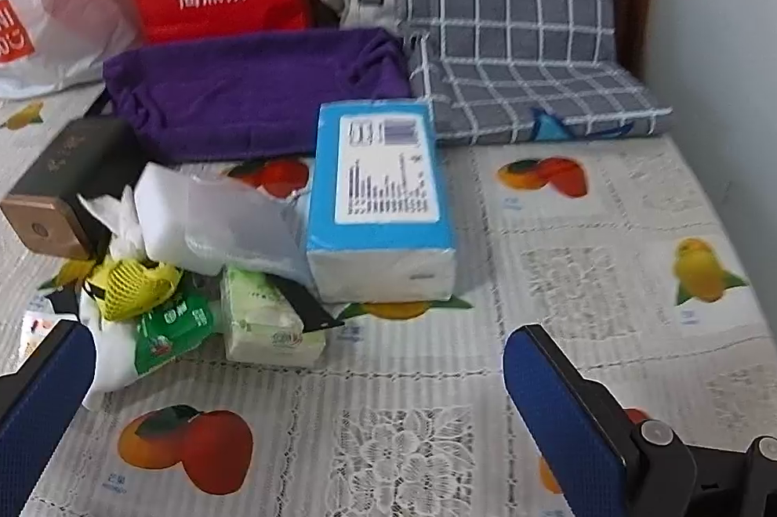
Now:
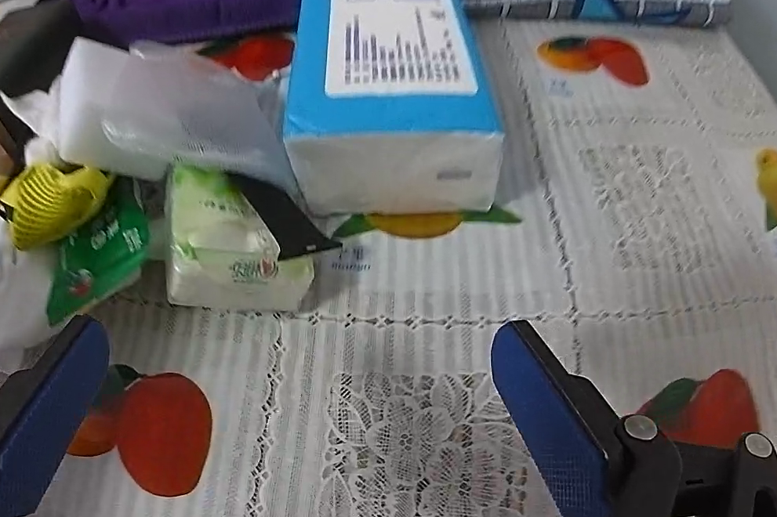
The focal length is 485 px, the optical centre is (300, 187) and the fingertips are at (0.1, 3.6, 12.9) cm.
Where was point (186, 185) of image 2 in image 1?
[237, 280]
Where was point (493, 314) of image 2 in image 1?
[448, 370]
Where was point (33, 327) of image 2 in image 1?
[120, 378]
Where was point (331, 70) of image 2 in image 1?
[339, 204]
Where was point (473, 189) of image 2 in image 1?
[437, 285]
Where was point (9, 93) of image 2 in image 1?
[86, 196]
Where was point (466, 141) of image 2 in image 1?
[430, 254]
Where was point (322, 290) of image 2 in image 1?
[330, 354]
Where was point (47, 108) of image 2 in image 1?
[121, 213]
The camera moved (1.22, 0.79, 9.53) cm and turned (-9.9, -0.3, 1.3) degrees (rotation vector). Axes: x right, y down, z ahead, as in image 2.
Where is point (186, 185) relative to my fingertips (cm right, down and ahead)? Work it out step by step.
In image 1: (237, 280)
Lens distortion: small
With the camera's turn undone = (237, 280) rotated by (9.9, 0.3, -1.3) degrees = (242, 196)
Parallax in x = 242 − 186 = 56 px
Pixels from centre = 242 − 300 = -58 px
Depth = (focal length × move right − pixels from centre × move ahead) / parallax = (485 × 1.22 − (-58) × 9.53) / 56 = (591.7 − (-552.74)) / 56 = 1144.44 / 56 = 20.4 cm
Right of the camera = (x − centre x) × depth / focal length = (186 − 300) × 20.4 / 485 = -4.8 cm
Down from the camera = (y − centre y) × depth / focal length = (185 − 187) × 20.4 / 485 = -0.1 cm
From the fingertips = (right, down, depth) − fingertips = (-4.8, -0.1, 20.4) − (0.1, 3.6, 12.9) = (-4.9, -3.7, 7.5) cm
Is that point where the fingertips would close? no
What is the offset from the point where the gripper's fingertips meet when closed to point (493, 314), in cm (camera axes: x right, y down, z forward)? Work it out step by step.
In image 1: (448, 370)
Lens distortion: large, but it has little effect on this depth
With the camera's turn undone = (448, 370) rotated by (9.9, 0.3, -1.3) degrees = (447, 276)
Parallax in x = 447 − 493 = -46 px
Pixels from centre = 447 − 300 = 147 px
Depth = (focal length × move right − pixels from centre × move ahead) / parallax = (485 × 1.22 − 147 × 9.53) / (-46) = (591.7 − 1400.91) / (-46) = -809.21 / (-46) = 17.6 cm
Right of the camera ≈ 7.6 cm
Down from the camera ≈ 5.0 cm
From the fingertips = (right, down, depth) − fingertips = (7.6, 5.0, 17.6) − (0.1, 3.6, 12.9) = (7.5, 1.4, 4.7) cm
Is that point where the fingertips would close? no
